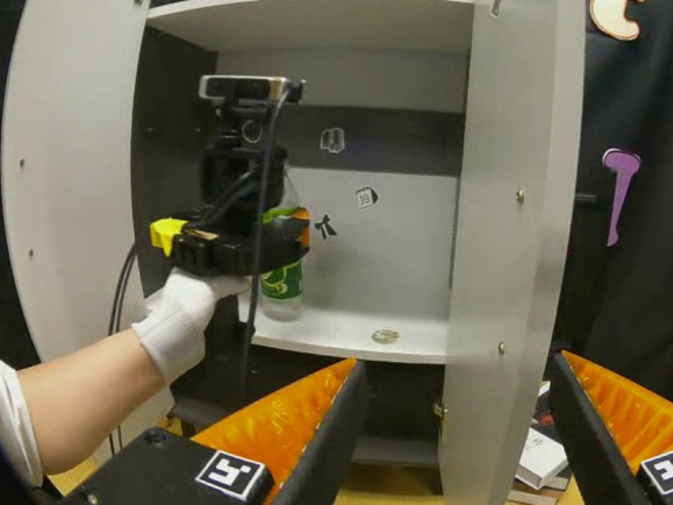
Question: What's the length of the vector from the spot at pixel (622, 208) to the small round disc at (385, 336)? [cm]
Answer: I'd say 80.6 centimeters.

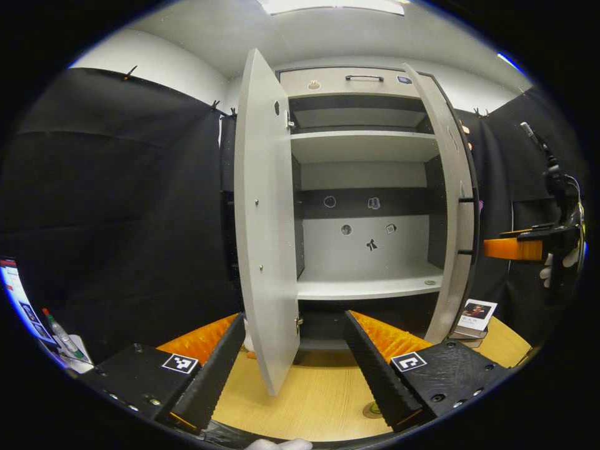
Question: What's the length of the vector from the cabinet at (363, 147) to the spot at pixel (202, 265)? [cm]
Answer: I'd say 96.2 centimeters.

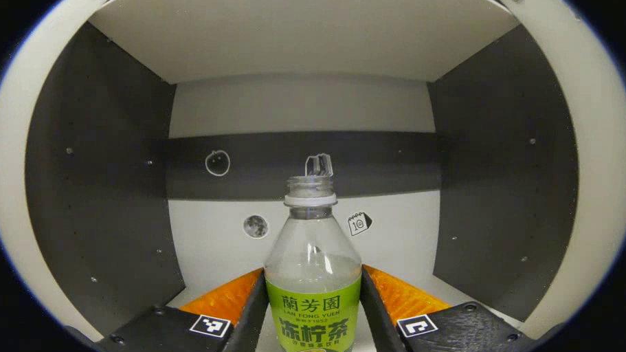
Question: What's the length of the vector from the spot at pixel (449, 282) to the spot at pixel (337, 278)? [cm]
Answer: I'd say 34.8 centimeters.

